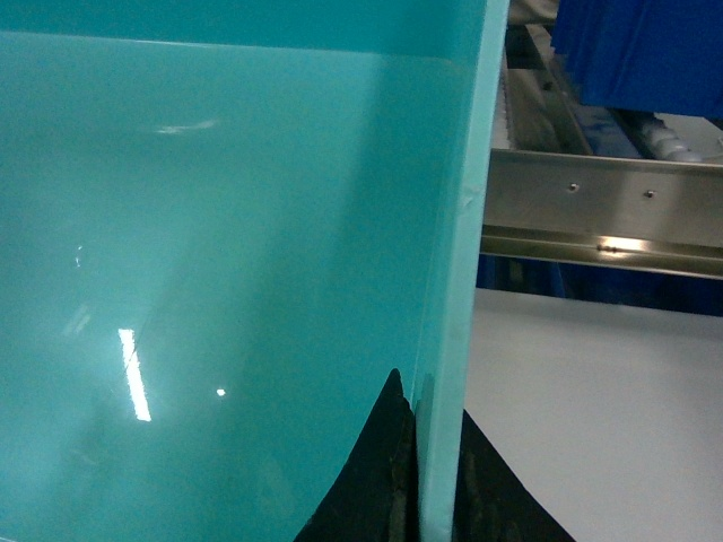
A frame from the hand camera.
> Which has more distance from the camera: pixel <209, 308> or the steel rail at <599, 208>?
steel rail at <599, 208>
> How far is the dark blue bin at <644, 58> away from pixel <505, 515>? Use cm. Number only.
52.1
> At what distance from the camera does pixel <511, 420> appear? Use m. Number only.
0.410
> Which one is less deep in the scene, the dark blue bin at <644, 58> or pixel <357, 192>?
pixel <357, 192>
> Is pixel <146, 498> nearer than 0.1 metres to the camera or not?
Nope.
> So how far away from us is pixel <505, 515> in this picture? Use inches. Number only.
2.5
